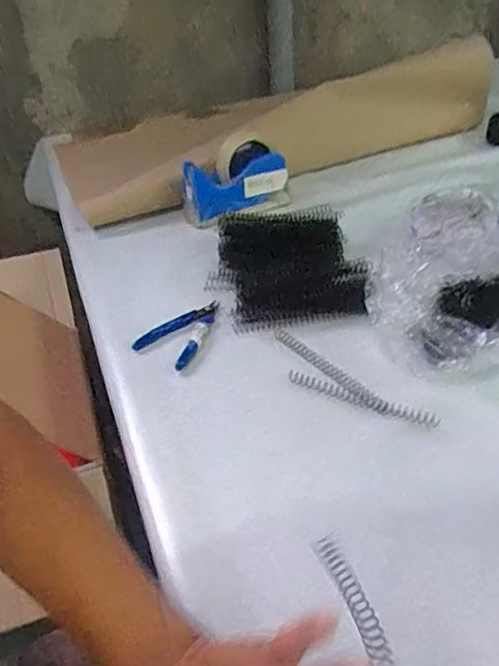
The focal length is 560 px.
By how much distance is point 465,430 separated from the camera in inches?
20.01

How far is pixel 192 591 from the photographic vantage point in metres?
0.409

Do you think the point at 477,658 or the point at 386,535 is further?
the point at 386,535

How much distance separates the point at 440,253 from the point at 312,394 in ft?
0.791

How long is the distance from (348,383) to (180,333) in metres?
0.201

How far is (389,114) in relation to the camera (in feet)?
3.276

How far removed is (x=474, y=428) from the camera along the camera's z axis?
50.9 cm

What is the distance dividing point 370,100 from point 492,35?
86.2cm

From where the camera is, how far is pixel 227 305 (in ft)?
2.197

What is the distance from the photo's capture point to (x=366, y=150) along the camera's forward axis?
103.1 centimetres

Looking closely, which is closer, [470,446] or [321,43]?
[470,446]

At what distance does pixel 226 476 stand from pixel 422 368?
22.5 centimetres

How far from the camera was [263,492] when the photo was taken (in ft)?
1.549

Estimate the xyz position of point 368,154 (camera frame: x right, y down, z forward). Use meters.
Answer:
(0.213, -0.317, 1.008)

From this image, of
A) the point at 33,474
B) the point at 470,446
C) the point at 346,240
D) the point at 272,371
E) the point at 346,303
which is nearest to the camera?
the point at 33,474

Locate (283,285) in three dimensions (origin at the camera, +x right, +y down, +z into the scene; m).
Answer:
(0.041, -0.057, 0.675)

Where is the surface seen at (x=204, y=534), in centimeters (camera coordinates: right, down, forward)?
(-3.6, 16.1, 44.8)

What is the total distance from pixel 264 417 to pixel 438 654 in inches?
9.55

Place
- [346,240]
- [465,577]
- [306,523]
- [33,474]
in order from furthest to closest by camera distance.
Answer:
[346,240] → [306,523] → [465,577] → [33,474]

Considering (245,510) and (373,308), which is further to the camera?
(373,308)

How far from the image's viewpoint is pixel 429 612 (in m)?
0.381

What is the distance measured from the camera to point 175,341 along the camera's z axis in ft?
2.074

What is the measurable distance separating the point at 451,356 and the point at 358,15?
3.831ft
